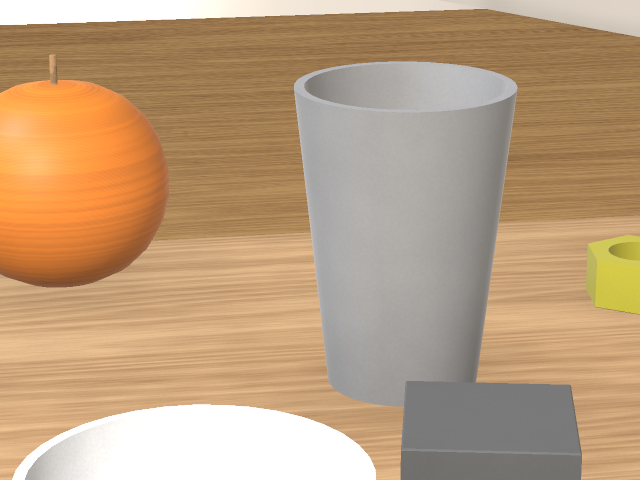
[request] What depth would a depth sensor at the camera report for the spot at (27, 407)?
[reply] The spot at (27, 407) is at a depth of 53.4 cm.
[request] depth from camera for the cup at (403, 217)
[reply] The cup at (403, 217) sits 50.8 cm from the camera.
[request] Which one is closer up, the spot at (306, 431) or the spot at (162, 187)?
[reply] Checking the spot at (306, 431) against the spot at (162, 187), the one with less depth is the spot at (306, 431).
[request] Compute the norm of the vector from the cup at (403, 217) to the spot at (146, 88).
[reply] The straight-line distance between the cup at (403, 217) and the spot at (146, 88) is 349.3 cm.
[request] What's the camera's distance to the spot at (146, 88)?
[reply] In this image, the depth of the spot at (146, 88) is roughly 396.2 cm.
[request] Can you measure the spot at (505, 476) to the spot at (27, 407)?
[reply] The real-world distance between the spot at (505, 476) and the spot at (27, 407) is approximately 18.1 cm.
